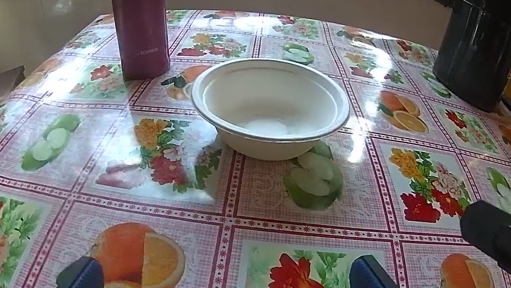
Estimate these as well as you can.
**Question:** Is the cream bowl's width under 200 mm? Reply YES or NO.
**Answer:** YES.

**Question:** Estimate the camera's range to the cream bowl. Give it in mm.
**Answer:** 278 mm.

